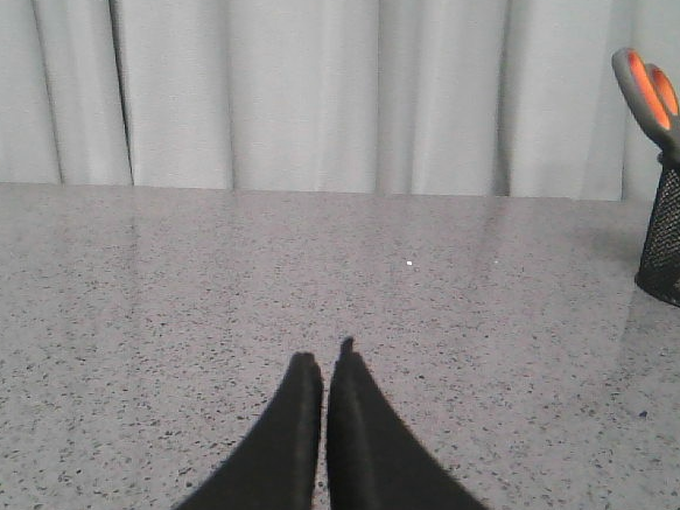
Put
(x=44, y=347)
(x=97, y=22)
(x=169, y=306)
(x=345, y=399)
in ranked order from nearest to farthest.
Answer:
(x=345, y=399) → (x=44, y=347) → (x=169, y=306) → (x=97, y=22)

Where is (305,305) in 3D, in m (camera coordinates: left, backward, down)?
(0.023, -0.379, 0.033)

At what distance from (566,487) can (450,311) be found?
153 mm

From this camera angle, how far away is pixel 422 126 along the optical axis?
62.2 cm

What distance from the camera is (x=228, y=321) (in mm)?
352

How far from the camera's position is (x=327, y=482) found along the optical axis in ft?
0.348

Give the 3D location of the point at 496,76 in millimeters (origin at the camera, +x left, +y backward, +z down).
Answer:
(-171, -627, -195)

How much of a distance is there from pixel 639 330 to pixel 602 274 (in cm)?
9.1

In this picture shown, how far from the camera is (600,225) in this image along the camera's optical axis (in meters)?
0.575

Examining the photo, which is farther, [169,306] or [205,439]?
[169,306]

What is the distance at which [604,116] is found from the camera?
0.635 metres

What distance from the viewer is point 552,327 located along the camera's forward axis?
36.9 centimetres

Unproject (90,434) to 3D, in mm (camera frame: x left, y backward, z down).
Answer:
(109, -255, 78)

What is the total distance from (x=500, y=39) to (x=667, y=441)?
0.468 meters

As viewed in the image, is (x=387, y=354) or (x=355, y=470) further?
(x=387, y=354)

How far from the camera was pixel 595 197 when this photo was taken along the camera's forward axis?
670 millimetres

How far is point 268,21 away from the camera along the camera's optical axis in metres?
0.590

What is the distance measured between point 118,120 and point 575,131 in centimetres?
49.1

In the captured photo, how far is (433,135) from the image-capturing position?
24.55 inches

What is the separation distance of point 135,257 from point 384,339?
21.1 centimetres

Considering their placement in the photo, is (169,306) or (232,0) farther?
(232,0)

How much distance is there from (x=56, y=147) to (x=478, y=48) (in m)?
0.458

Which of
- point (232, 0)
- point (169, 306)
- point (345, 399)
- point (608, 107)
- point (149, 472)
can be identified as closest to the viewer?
point (345, 399)
